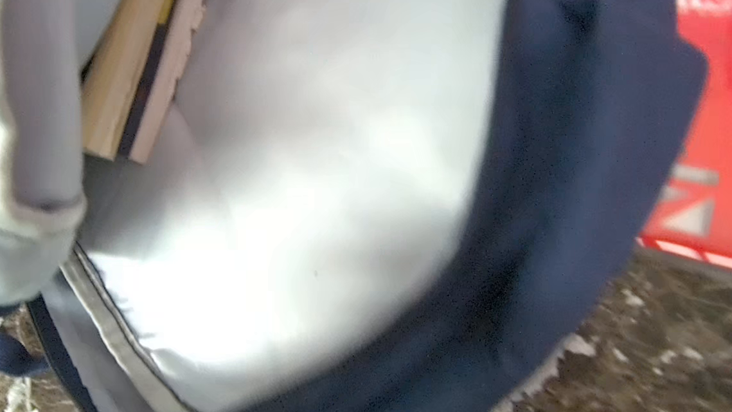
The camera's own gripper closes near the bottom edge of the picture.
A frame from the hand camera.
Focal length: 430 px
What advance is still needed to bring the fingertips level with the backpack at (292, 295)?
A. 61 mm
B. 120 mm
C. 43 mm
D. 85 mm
C
